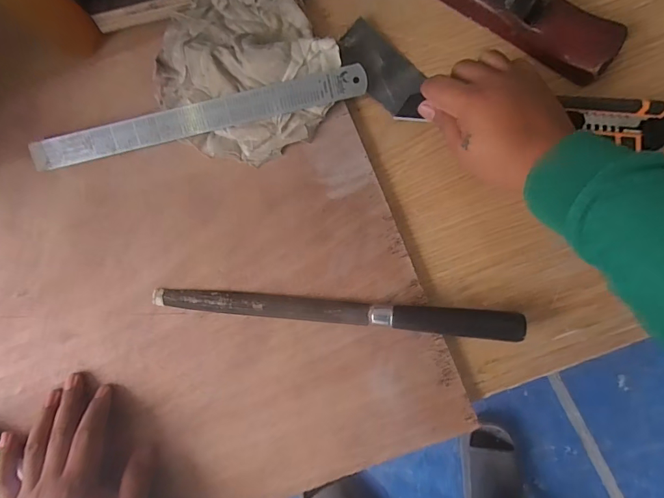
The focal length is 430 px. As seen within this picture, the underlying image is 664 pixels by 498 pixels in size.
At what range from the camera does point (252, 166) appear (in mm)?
410

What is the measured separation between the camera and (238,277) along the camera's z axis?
40.2 cm

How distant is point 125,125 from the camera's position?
0.415 meters

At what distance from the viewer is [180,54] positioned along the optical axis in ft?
1.364

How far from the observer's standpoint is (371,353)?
38.4 centimetres

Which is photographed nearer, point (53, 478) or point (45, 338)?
point (53, 478)

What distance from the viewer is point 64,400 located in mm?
387

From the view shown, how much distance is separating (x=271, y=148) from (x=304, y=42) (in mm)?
100

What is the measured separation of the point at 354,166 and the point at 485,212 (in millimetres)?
130

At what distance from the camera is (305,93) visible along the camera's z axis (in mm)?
403

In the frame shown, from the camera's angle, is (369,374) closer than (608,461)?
Yes

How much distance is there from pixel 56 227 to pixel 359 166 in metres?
0.300

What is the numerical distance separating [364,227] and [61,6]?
0.351m

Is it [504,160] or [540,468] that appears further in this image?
[540,468]

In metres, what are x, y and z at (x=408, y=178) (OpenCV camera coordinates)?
(0.073, -0.067, 0.412)

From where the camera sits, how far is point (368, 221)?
1.311 feet

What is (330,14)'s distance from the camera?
1.420 feet

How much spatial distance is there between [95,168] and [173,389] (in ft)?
0.746

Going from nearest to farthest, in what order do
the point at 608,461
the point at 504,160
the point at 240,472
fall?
the point at 504,160 < the point at 240,472 < the point at 608,461

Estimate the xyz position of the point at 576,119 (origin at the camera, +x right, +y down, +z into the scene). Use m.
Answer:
(0.218, -0.115, 0.385)

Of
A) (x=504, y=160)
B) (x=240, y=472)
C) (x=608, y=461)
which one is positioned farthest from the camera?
(x=608, y=461)

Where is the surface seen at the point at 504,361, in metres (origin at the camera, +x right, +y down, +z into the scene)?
(0.155, 0.100, 0.385)

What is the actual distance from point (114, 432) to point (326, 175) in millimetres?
295
